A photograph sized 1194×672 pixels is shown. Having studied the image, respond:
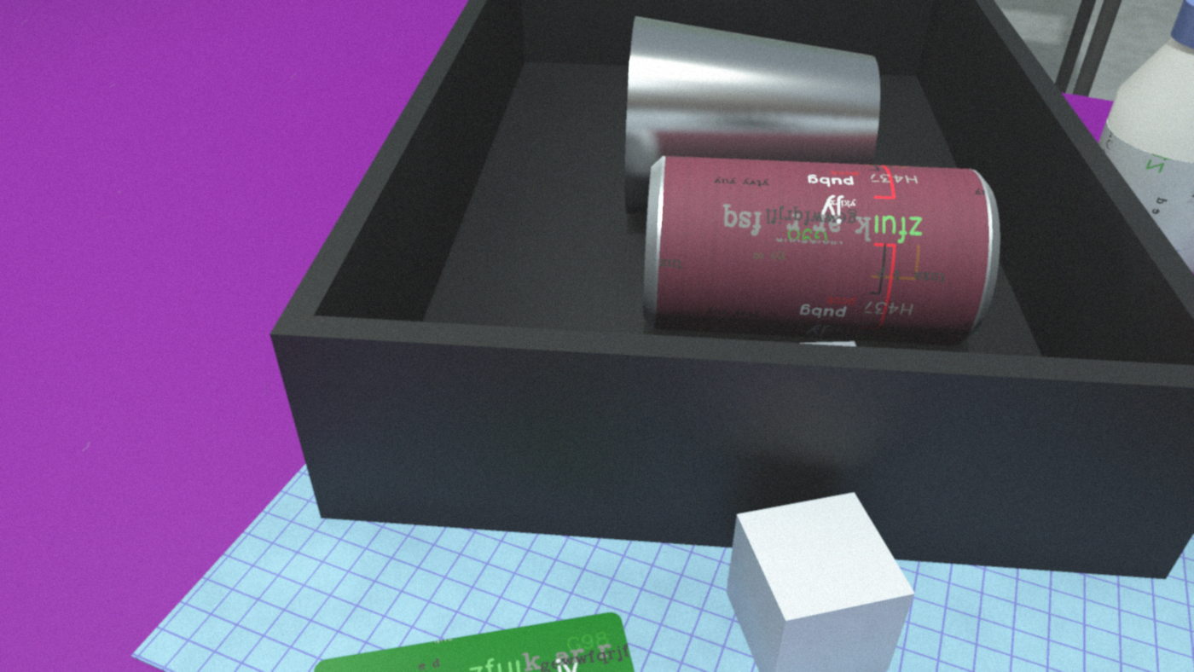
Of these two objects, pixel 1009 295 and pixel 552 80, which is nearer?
pixel 1009 295

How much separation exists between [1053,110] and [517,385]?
0.248 meters

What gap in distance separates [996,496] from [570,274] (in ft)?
0.651

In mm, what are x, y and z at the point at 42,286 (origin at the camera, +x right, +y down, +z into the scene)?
(-239, -21, 399)

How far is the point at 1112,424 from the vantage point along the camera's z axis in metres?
0.243

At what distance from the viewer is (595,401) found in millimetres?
254

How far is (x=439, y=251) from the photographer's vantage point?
394 mm

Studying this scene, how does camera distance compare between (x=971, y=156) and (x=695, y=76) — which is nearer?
(x=695, y=76)

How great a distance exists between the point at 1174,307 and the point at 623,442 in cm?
16.2

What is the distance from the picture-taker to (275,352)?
0.834 feet

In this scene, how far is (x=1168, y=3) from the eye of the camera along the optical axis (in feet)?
9.092

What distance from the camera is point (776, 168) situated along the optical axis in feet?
1.103

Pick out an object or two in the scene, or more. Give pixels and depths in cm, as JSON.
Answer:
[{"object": "can", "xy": [820, 250], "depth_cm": 32.1}]

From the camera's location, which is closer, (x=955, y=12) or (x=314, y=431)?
(x=314, y=431)

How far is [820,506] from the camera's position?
0.838ft

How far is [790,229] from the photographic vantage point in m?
0.322

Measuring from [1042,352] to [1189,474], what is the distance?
109 millimetres

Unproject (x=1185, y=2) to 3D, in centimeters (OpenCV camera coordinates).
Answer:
(20.7, -11.8, 32.7)
